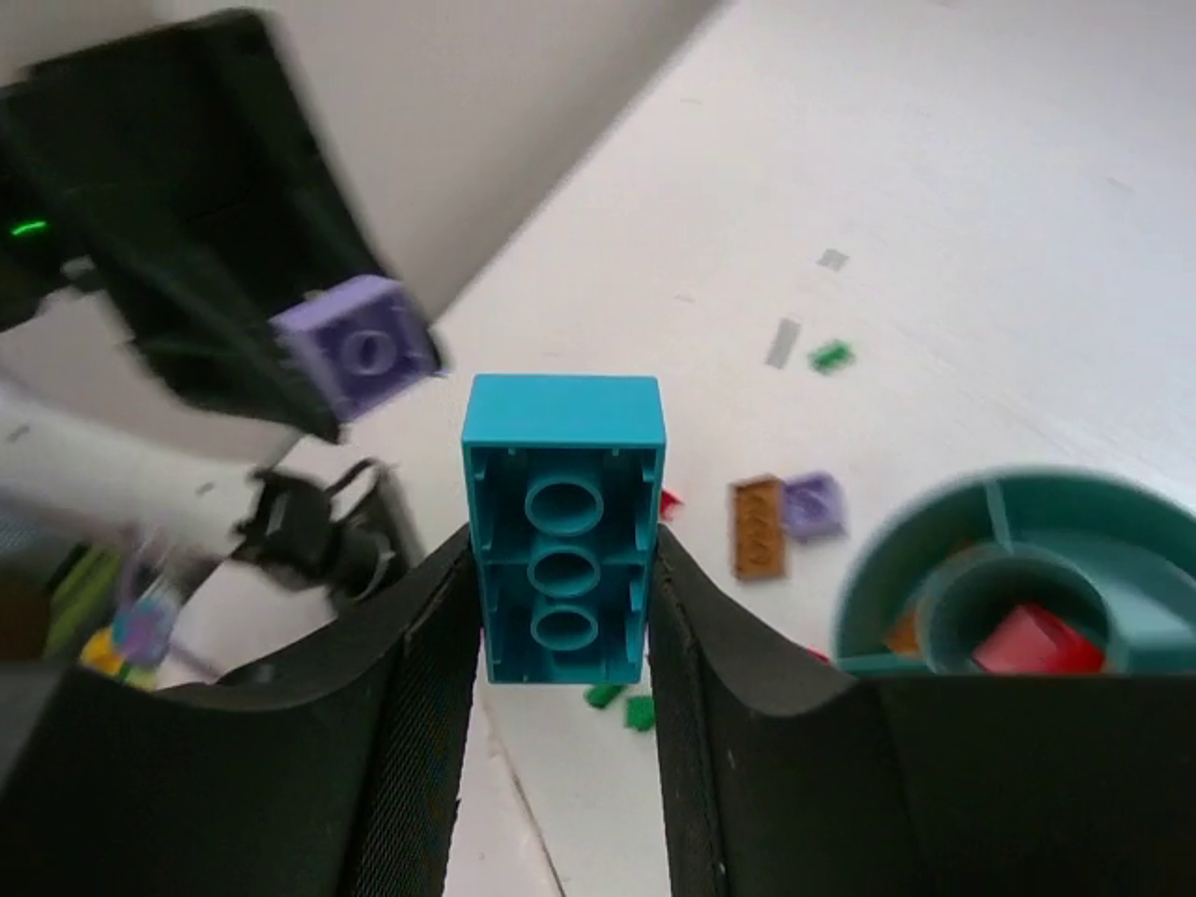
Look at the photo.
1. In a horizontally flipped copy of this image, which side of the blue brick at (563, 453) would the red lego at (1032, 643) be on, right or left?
Left
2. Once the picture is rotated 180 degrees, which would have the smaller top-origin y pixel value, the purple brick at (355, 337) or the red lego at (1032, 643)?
The red lego
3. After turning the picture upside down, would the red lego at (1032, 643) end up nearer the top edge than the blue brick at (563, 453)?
Yes
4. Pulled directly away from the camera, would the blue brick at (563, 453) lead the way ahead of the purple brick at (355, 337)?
No
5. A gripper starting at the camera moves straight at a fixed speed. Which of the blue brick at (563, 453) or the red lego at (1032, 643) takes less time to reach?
The blue brick
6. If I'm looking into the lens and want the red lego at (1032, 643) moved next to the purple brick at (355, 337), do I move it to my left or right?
Right
